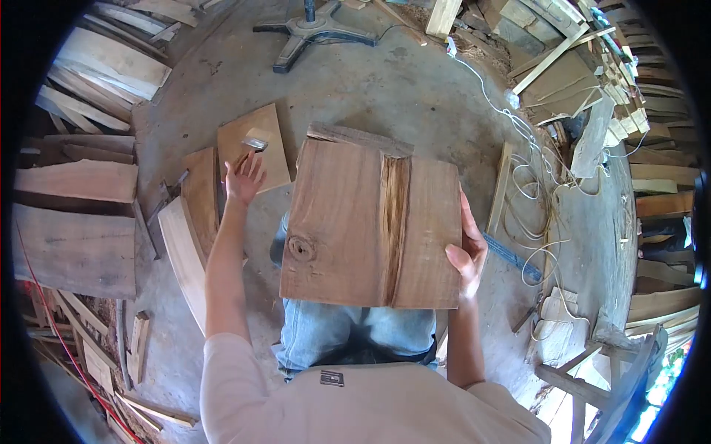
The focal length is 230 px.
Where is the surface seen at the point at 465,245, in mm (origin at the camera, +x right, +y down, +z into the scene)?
(136, 21, 271)

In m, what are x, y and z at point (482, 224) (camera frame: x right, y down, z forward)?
(0.461, -0.019, 0.771)

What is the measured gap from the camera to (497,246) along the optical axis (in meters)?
0.733

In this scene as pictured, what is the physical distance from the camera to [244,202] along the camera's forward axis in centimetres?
43.6

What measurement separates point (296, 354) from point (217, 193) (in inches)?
22.19

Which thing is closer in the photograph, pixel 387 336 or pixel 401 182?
pixel 401 182

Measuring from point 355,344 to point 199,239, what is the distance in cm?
56.9

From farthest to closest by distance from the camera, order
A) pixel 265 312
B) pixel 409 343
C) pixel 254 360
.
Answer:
pixel 265 312 > pixel 409 343 > pixel 254 360

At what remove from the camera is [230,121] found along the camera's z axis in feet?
2.202

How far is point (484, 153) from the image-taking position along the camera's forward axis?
785 millimetres

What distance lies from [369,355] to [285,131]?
0.712m

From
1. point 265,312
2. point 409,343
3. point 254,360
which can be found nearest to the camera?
point 254,360

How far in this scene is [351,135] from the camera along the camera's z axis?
2.071ft

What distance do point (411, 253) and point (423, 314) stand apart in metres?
0.146

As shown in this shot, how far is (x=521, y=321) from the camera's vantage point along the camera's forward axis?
2.422ft

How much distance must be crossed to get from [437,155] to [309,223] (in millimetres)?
674

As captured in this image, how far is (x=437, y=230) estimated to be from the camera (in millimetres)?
248

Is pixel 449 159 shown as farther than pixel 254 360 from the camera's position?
Yes

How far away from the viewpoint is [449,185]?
10.20 inches

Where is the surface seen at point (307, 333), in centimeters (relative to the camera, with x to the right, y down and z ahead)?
(-7.9, 15.8, 31.4)

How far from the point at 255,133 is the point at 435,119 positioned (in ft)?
2.108

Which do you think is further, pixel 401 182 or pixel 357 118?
pixel 357 118

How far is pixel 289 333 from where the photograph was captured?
0.355 metres
